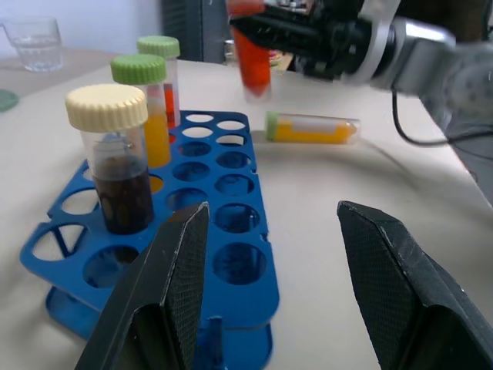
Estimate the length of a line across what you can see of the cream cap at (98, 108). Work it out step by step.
Physical size ≈ 3.4 cm
Endpoints: (67, 112), (146, 104)
Apparent size = sqrt((146 - 67)^2 + (112 - 104)^2) = 79 px
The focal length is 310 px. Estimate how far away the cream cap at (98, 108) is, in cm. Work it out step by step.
Distance from the camera = focal length * physical size / apparent size = 310 * 3.4 / 79 = 13.3 cm
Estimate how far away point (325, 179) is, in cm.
31.3
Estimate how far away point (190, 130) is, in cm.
31.8
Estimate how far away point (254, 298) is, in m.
0.141
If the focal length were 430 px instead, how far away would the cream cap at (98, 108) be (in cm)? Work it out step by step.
Distance from the camera = focal length * physical size / apparent size = 430 * 3.4 / 79 = 18.5 cm
